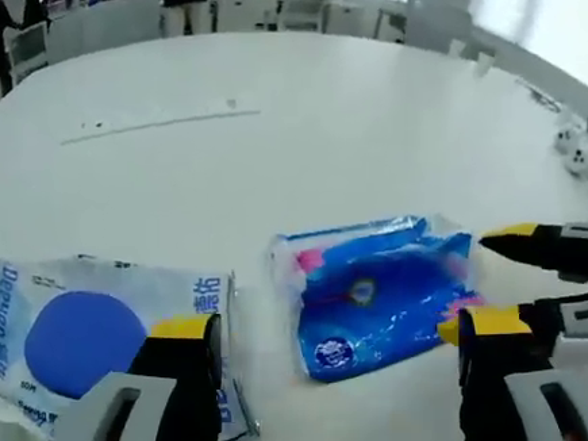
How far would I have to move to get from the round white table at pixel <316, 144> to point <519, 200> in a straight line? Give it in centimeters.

Just about 26.5 centimeters.

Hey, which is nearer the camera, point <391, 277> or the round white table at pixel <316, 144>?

Point <391, 277> is closer to the camera.

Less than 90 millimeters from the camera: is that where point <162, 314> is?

Nope.

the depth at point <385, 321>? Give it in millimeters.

167 millimeters, roughly.

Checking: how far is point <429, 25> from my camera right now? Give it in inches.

The camera is 37.2 inches from point <429, 25>.

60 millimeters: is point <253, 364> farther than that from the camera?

Yep.

